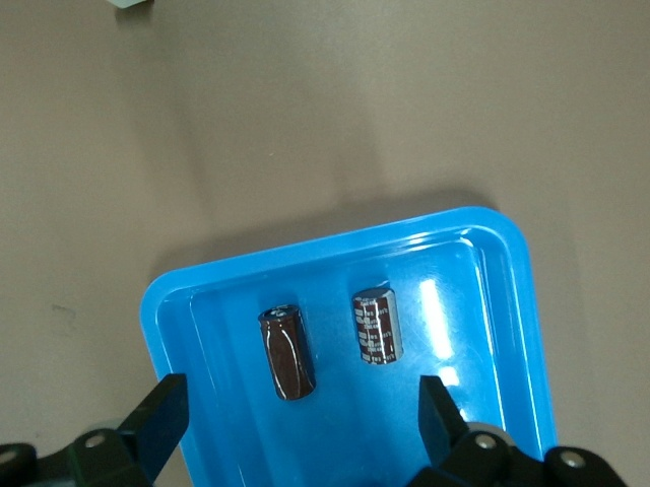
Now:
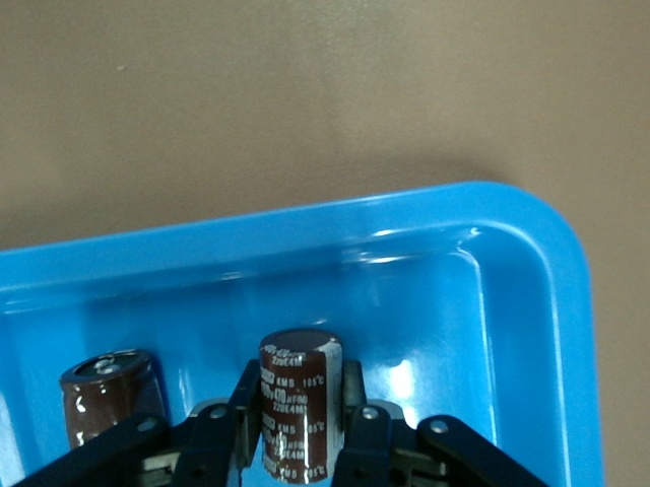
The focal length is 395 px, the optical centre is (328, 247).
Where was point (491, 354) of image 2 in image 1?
[485, 296]
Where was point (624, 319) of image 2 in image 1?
[562, 271]
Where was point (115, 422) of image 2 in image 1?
[289, 339]
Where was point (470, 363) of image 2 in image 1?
[473, 302]
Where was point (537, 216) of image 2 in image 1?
[498, 222]
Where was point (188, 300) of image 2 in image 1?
[313, 276]
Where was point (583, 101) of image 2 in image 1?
[529, 150]
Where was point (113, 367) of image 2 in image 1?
[282, 313]
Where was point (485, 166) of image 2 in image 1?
[475, 191]
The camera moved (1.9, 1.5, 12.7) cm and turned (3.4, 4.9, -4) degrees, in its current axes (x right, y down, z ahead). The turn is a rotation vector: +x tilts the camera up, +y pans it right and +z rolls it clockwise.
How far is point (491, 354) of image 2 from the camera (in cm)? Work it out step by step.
Same point in image 1: (485, 296)
Lens distortion: small
Corrected for the turn = (485, 296) rotated by (-3.4, -4.9, 4) degrees = (444, 328)
Shift in x = 444 − 491 = -47 px
Pixels from centre = 444 − 328 = 116 px
Depth = (focal length × move right − pixels from centre × move ahead) / shift = (395 × 1.9 − 116 × 12.7) / (-47) = (750.5 − 1473.2) / (-47) = -722.7 / (-47) = 15.4 cm
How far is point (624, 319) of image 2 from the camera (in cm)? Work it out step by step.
Same point in image 1: (562, 271)
Lens distortion: small
Corrected for the turn = (562, 271) rotated by (-3.4, -4.9, 4) degrees = (517, 308)
Shift in x = 517 − 624 = -107 px
Pixels from centre = 517 − 328 = 189 px
Depth = (focal length × move right − pixels from centre × move ahead) / shift = (395 × 1.9 − 189 × 12.7) / (-107) = (750.5 − 2400.3) / (-107) = -1649.8 / (-107) = 15.4 cm
